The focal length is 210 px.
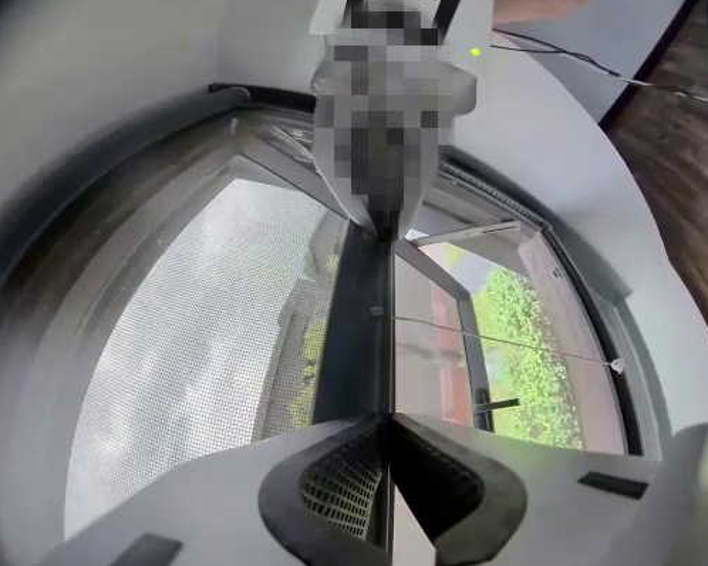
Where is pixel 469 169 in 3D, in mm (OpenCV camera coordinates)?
(254, -266, 425)

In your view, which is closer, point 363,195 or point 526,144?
point 363,195

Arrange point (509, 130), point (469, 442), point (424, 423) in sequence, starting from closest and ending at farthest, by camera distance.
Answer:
point (469, 442) < point (424, 423) < point (509, 130)

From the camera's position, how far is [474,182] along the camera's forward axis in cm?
41.4

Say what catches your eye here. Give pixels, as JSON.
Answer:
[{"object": "bar", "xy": [354, 320]}, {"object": "black handle", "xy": [482, 400]}]

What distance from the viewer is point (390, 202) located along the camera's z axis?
0.145 m

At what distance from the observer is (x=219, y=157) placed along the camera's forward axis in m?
0.323

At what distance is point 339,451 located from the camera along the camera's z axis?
64mm

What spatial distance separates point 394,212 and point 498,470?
15.6cm

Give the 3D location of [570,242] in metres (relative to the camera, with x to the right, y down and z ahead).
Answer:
(0.696, -0.159, 0.500)

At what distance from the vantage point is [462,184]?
41.2 centimetres

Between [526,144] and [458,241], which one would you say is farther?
[458,241]

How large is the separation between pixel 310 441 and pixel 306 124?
47.7cm

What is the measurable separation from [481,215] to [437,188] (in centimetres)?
15.8

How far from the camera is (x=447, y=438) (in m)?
0.063

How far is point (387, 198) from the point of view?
0.143 meters

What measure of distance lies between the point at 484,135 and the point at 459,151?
0.062 meters

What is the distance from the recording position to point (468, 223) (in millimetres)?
535
